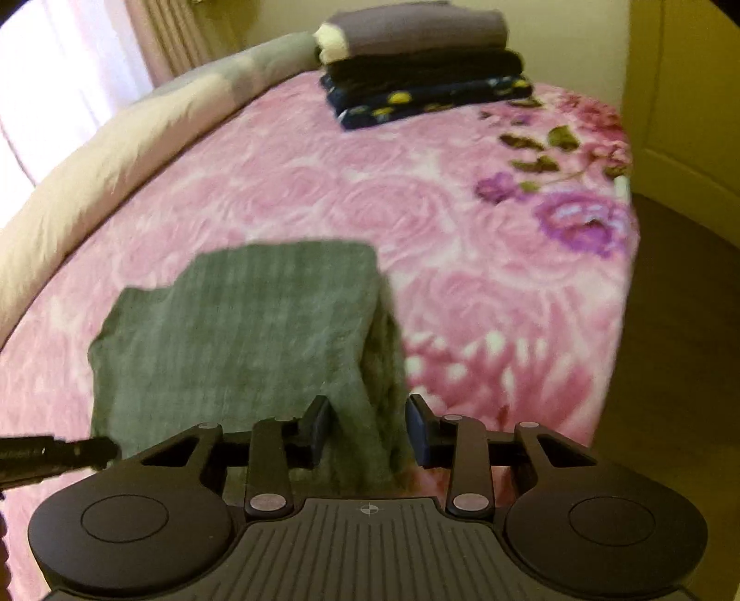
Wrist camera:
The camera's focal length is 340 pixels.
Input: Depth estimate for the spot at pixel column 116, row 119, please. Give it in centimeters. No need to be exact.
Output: 77
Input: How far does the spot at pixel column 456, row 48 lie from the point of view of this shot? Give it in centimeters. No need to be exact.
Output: 38
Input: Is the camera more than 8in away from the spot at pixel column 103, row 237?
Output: Yes
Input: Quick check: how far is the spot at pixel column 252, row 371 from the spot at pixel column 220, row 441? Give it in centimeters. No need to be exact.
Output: 11
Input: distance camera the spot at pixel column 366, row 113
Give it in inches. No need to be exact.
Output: 17
